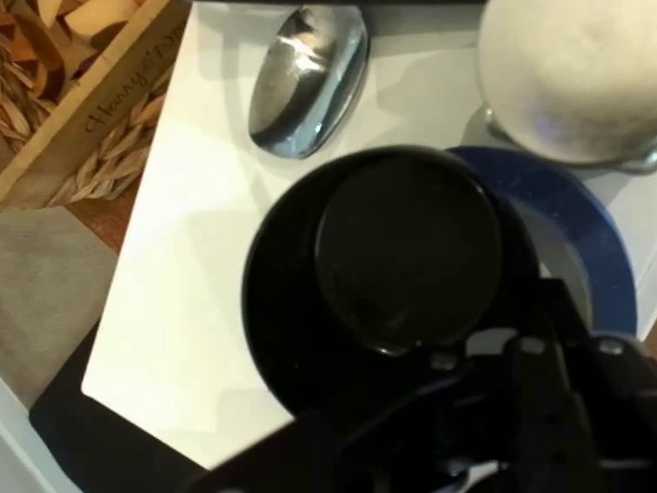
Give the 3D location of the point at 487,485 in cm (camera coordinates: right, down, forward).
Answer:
(2.3, 3.4, 8.9)

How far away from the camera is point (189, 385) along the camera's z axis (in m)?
0.298

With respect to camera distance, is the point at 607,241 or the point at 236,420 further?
the point at 236,420

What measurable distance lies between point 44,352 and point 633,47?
6.226 ft

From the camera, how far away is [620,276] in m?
0.187

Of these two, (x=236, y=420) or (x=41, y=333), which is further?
(x=41, y=333)

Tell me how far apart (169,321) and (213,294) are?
0.091ft

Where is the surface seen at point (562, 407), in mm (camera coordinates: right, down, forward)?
(37, 25, 96)

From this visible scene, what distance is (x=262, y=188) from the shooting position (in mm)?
267

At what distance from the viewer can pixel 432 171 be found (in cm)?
18.2

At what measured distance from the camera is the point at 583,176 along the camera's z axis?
206 millimetres

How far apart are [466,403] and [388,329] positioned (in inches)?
3.31

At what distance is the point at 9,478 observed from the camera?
67.51 inches

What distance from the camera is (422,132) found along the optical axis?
0.778ft

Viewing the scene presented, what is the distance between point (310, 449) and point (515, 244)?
0.302 feet

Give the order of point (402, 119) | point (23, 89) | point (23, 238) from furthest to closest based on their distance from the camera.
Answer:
point (23, 238), point (23, 89), point (402, 119)

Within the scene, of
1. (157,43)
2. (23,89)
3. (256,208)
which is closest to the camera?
(256,208)

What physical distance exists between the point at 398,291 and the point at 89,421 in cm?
166.6

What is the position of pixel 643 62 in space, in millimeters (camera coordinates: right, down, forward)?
(55, -33, 106)

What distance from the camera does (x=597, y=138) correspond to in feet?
0.364

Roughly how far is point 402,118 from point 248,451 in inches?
6.55

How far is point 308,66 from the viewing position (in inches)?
9.22

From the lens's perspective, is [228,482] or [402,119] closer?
[228,482]
